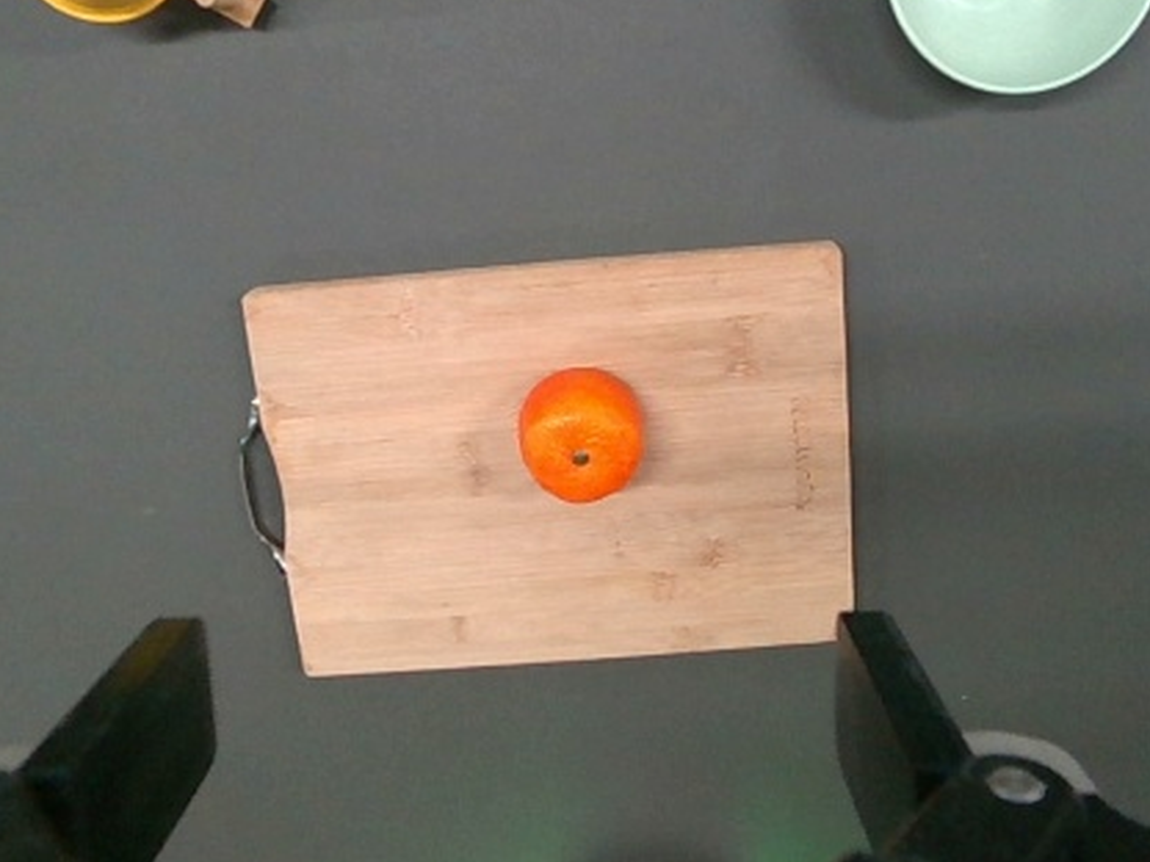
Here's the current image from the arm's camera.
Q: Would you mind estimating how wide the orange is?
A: Roughly 0.063 metres.
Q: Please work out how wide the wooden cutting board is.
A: Roughly 0.323 metres.
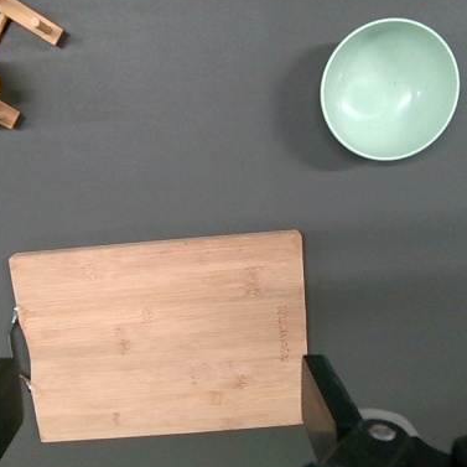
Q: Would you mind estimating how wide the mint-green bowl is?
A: Roughly 0.132 metres.
